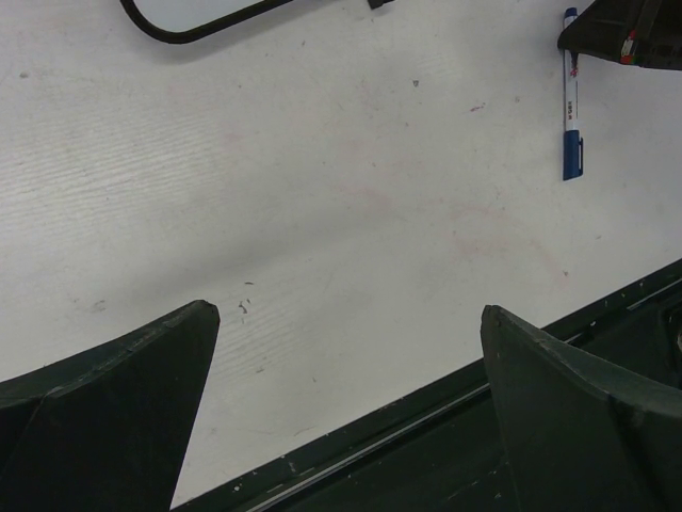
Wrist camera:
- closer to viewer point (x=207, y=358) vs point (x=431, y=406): point (x=207, y=358)
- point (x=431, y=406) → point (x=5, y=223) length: 30.5 cm
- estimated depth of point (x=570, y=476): 8.2 cm
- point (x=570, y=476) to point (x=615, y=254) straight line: 40.2 cm
